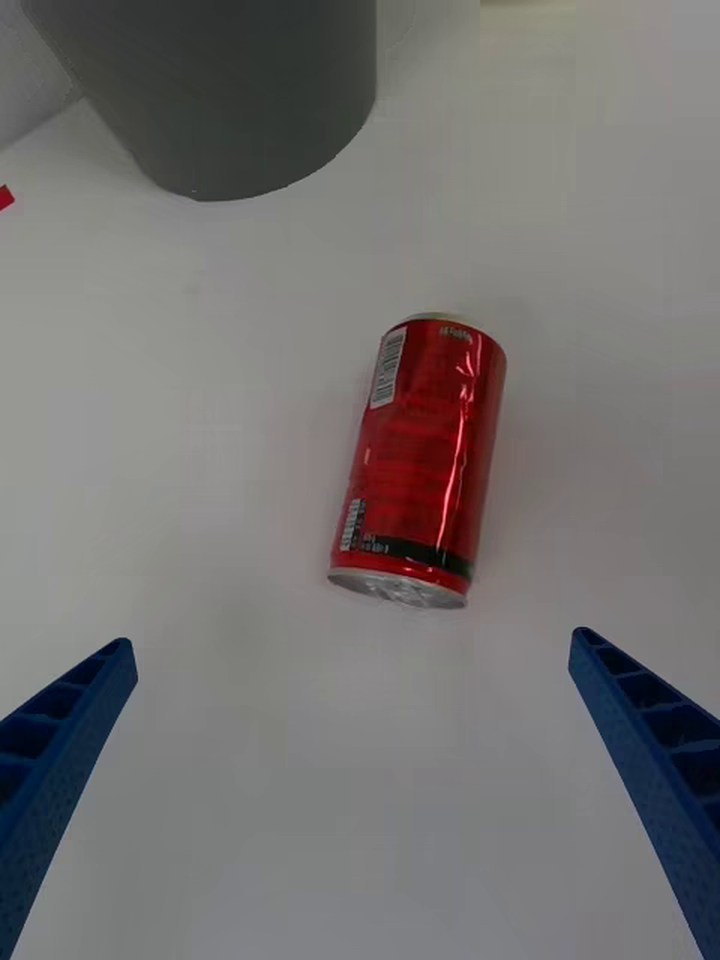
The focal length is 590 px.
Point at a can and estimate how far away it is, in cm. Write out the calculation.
Location: (419, 458)
Edges: (394, 600), (455, 321)
Size in pixels = √((455 − 394)² + (600 − 321)²) = 286 px
Physical size ≈ 10.8 cm
Depth = focal length × physical size ÷ size in pixels = 590 × 10.8 ÷ 286 = 22.3 cm
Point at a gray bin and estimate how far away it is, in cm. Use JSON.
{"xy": [224, 90], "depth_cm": 26.8}
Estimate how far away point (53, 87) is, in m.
0.378
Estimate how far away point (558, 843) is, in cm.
20.1
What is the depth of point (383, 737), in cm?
22.1
